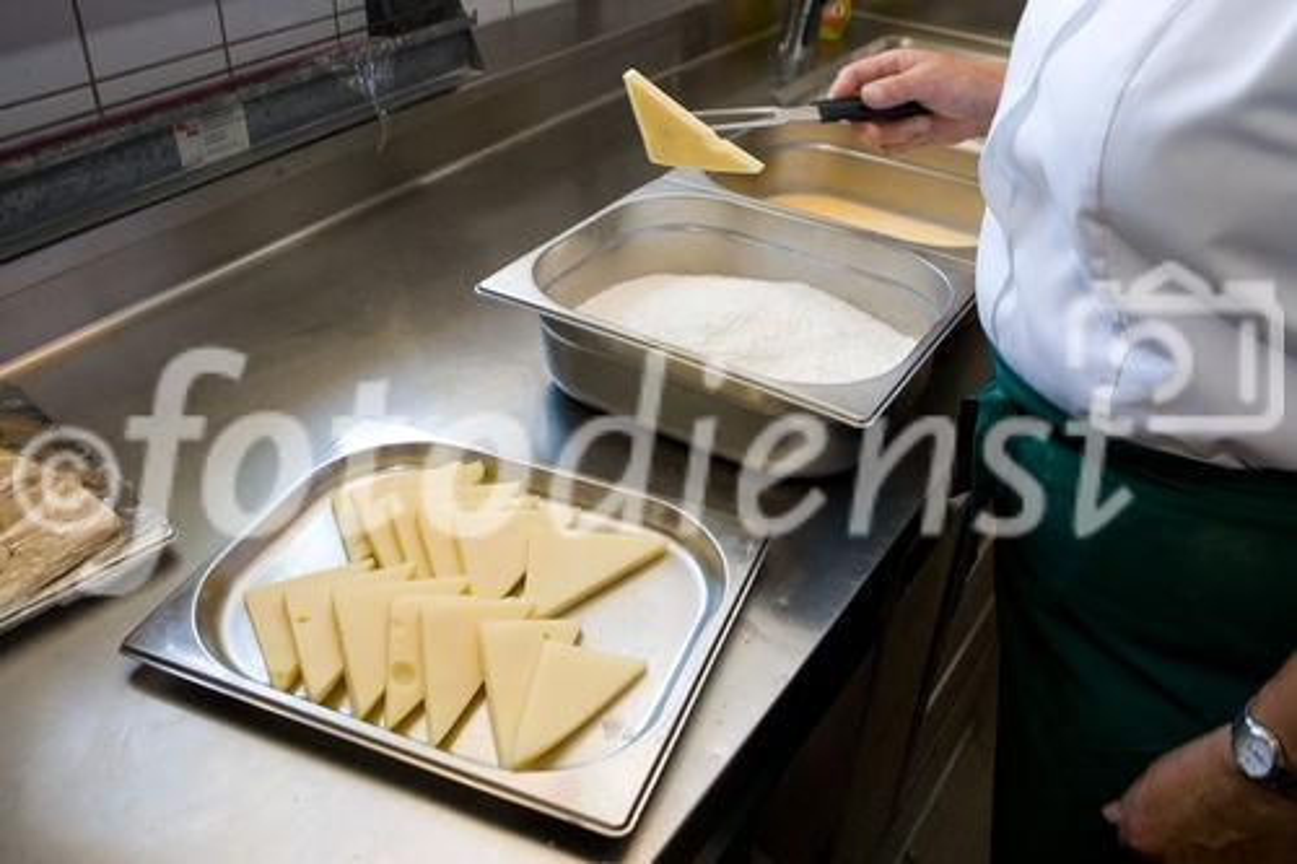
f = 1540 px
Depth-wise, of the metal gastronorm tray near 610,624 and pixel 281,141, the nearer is the metal gastronorm tray near 610,624.
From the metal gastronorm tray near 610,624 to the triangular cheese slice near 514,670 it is 8.2 cm.
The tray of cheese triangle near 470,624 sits 84.6 cm from the camera.
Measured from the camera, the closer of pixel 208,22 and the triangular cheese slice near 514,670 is the triangular cheese slice near 514,670.
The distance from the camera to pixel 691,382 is 96.2 cm.
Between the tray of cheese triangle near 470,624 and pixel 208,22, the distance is 51.5 cm.
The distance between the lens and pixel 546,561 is 90.0 cm.
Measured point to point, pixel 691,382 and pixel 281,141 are 41.5 cm apart.
